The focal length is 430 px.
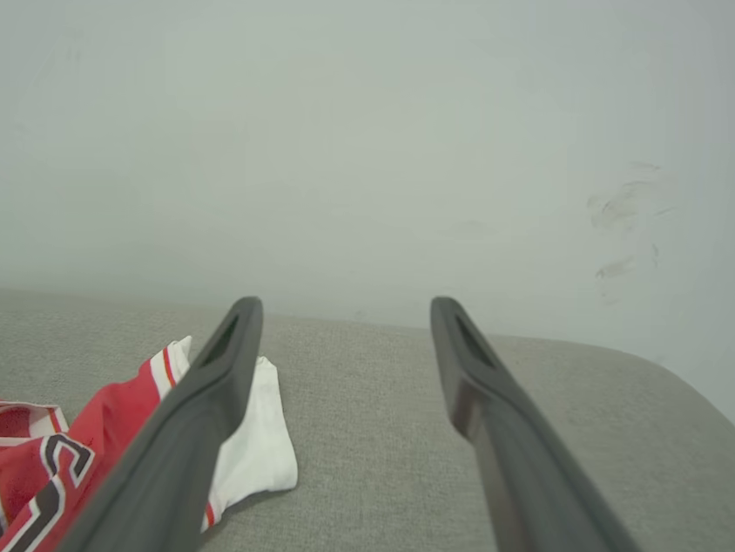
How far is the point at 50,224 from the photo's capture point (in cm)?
61.4

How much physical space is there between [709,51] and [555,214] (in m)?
0.252

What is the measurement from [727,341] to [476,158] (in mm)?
491

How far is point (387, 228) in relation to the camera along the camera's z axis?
0.603 m

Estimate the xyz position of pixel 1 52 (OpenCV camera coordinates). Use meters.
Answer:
(-0.490, -0.300, 0.525)

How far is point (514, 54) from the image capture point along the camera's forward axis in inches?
20.41

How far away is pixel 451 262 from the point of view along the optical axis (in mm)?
620

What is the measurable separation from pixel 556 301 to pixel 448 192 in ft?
0.764

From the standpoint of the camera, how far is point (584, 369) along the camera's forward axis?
0.409 m

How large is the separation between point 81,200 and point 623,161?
75.3 centimetres

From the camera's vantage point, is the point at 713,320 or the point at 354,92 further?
the point at 713,320

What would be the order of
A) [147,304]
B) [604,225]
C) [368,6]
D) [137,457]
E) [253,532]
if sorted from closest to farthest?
[137,457]
[253,532]
[147,304]
[368,6]
[604,225]

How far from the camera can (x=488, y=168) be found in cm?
56.9

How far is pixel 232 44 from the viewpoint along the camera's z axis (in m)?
0.519

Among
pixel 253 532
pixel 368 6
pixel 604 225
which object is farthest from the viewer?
pixel 604 225

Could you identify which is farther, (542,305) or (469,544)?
(542,305)

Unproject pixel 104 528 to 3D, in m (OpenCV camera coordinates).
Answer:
(-0.035, 0.034, 0.053)

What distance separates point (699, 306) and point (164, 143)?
80.4 centimetres

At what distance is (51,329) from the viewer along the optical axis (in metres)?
0.372

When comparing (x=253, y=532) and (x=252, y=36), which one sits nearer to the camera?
(x=253, y=532)

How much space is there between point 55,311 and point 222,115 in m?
0.312

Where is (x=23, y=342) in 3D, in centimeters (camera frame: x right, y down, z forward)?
(-30.0, 5.8, 34.5)

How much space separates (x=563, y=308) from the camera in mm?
642
